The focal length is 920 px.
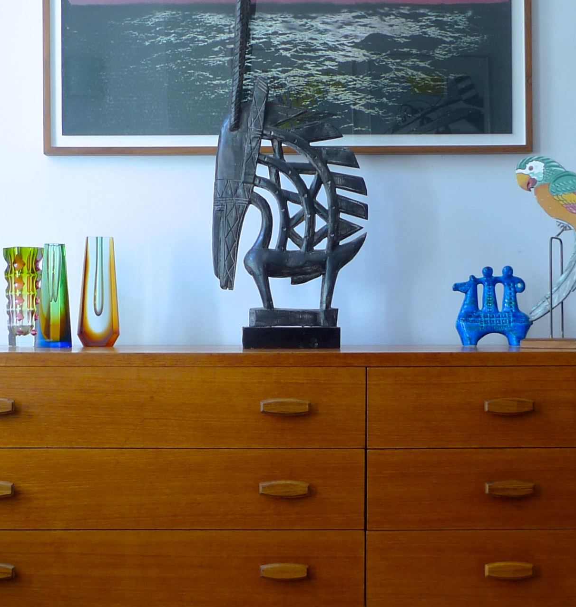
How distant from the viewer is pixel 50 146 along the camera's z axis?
233 centimetres

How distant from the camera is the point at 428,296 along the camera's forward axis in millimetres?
2339

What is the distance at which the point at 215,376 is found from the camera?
72.7 inches

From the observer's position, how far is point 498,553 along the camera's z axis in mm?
1852

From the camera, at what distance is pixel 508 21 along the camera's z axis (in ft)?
7.69

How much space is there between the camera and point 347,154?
204 cm

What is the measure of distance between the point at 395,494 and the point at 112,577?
0.59 meters

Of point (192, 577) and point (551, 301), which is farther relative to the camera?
point (551, 301)

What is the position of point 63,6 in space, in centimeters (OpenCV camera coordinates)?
(-57, -75, 233)

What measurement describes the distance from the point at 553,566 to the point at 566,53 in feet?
4.20

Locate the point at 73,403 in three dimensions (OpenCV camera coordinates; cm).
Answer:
(-43, 20, 185)

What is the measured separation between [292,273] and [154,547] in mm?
671

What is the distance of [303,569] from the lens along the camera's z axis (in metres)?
1.84

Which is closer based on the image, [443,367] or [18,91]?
[443,367]

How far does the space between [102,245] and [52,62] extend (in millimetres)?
531

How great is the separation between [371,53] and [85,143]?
2.49ft

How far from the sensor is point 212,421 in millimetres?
1845

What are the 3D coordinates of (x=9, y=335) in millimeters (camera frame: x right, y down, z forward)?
(-635, 73, 2099)

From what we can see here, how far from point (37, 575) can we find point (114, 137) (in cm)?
108

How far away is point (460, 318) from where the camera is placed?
2.09 meters

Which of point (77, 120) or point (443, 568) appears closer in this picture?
point (443, 568)
